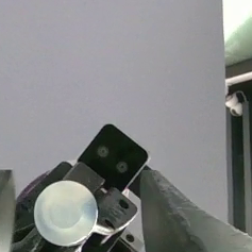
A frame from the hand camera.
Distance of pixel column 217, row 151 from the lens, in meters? 1.016
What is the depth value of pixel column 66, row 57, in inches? 34.3
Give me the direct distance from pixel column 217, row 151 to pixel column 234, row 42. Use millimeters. 1198
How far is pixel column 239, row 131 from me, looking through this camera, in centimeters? 249.3
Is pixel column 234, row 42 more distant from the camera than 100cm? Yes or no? Yes.
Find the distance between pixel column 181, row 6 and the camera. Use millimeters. 1007
